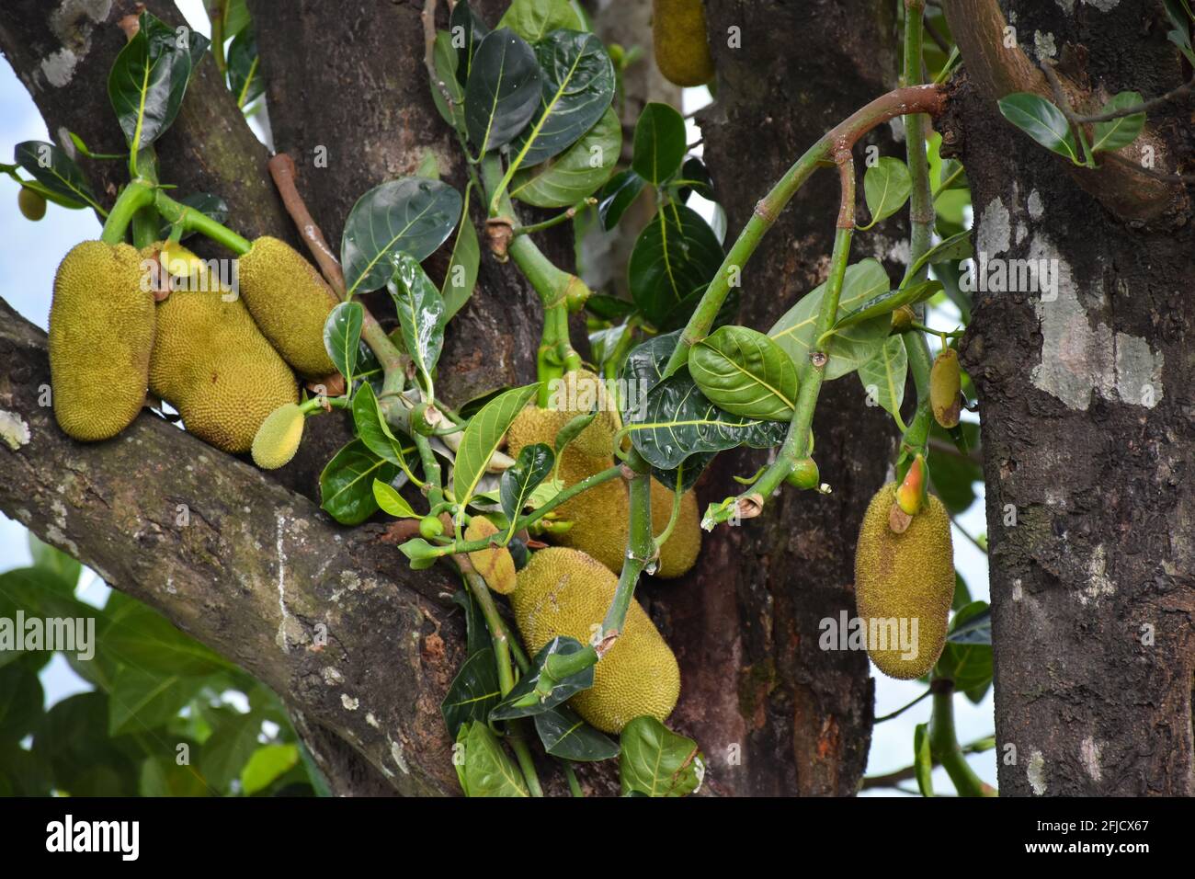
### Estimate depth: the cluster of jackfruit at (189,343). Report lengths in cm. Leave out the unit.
215.6

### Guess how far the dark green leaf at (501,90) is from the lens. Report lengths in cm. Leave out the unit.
224.3

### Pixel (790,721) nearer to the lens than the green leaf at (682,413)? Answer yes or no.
No.

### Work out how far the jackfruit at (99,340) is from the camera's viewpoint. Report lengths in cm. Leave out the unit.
207.6

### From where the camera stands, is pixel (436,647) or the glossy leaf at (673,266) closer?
pixel (436,647)

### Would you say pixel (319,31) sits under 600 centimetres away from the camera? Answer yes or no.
Yes.

